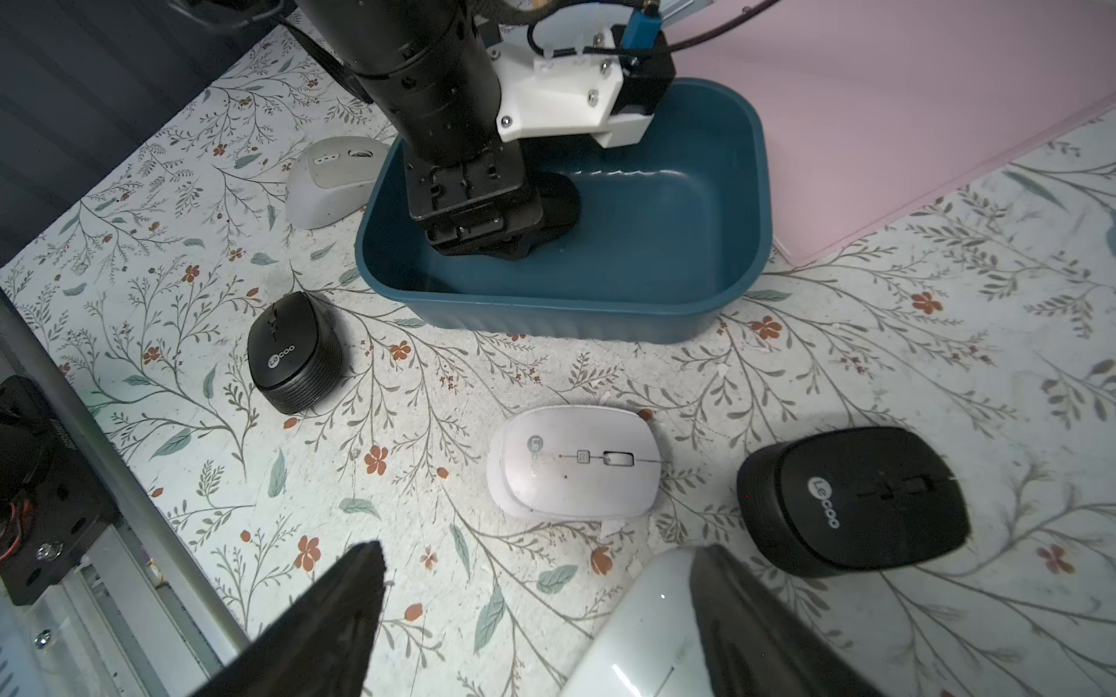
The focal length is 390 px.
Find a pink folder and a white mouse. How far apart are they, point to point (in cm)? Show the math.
Pink folder: at (901, 95), depth ≈ 28.9 cm
White mouse: at (335, 172), depth ≈ 33.4 cm
Gap in the image plane ≈ 44.3 cm
Depth gap = 33.4 − 28.9 = 4.5 cm
Total distance = √(gap in the image plane² + depth gap²) = √(44.3² + 4.5²) = 44.5 cm
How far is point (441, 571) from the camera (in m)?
0.23
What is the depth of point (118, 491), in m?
0.29
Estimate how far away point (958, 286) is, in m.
0.23
